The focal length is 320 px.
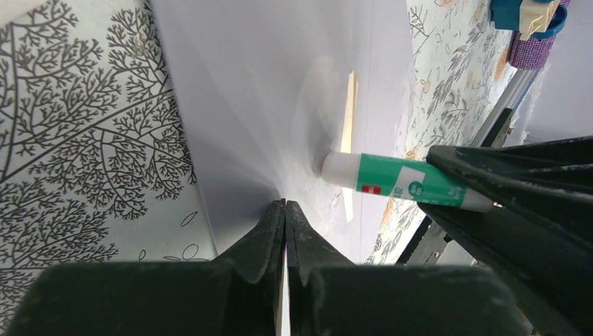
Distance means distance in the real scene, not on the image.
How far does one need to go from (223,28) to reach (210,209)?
6.4 centimetres

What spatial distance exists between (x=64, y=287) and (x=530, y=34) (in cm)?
35.3

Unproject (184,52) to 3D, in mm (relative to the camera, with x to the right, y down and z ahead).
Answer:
(-33, -34, 95)

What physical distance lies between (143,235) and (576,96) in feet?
2.545

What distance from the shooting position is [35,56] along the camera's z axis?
70mm

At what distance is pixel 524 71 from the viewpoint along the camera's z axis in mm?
483

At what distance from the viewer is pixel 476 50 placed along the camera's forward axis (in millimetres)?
295

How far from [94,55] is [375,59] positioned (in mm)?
136

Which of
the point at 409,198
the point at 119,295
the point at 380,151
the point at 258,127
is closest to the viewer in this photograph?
the point at 119,295

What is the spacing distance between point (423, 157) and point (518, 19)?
0.138 m

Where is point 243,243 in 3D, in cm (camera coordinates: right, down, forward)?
(-1.5, 2.2, 9.2)

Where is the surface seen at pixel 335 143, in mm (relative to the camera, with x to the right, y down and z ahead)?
(21, -13, 171)

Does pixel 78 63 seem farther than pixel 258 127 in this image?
No

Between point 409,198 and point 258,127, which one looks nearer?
point 258,127

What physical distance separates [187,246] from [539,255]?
0.445 feet

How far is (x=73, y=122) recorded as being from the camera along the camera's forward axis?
80 mm

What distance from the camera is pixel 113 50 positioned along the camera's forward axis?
3.18 inches

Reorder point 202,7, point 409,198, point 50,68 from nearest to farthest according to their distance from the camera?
point 50,68, point 202,7, point 409,198

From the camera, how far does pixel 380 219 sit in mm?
257

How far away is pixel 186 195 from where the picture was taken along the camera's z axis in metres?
0.113

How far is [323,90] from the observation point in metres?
0.149

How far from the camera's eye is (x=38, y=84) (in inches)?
2.83
